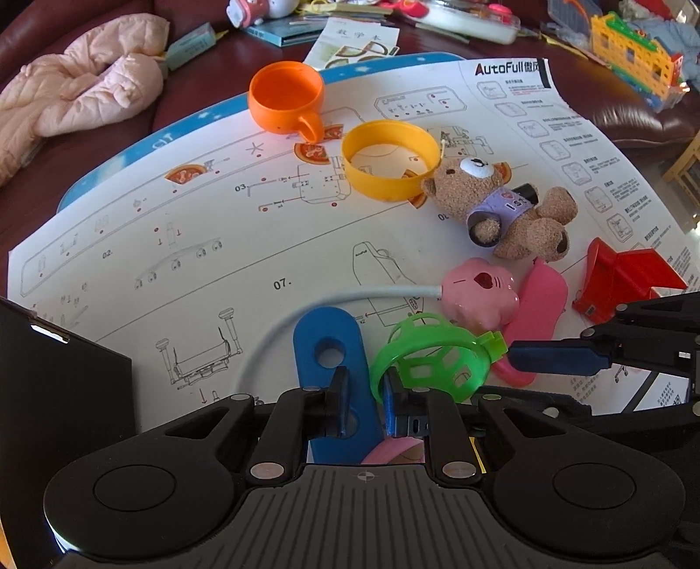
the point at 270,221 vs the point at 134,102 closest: The point at 270,221
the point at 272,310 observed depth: 0.204m
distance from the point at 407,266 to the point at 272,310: 0.095m
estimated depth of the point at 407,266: 0.223m
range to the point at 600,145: 0.321m
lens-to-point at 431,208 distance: 0.246m
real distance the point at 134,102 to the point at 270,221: 0.407m
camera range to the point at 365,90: 0.300m
